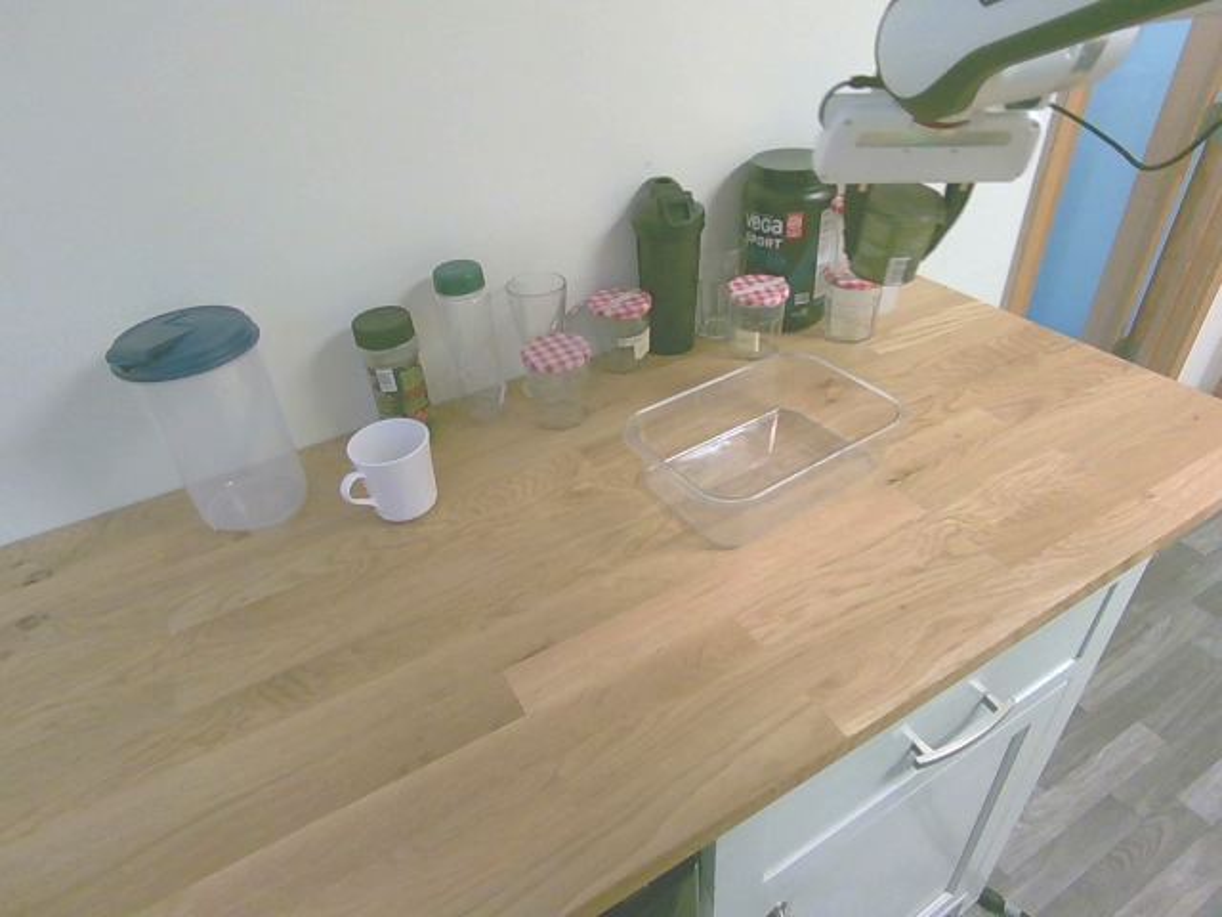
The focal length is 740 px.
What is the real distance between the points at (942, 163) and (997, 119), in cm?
5.7
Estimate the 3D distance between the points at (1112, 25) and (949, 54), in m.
0.101
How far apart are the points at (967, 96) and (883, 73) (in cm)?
6.3
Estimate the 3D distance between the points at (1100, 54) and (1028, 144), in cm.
17.2
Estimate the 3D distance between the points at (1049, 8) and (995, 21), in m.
0.034
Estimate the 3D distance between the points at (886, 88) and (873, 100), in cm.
14.3
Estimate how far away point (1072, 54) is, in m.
0.503
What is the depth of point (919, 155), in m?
0.690
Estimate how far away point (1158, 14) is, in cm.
38.3
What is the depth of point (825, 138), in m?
0.679
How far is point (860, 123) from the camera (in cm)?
66.4
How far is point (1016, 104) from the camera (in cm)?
63.5
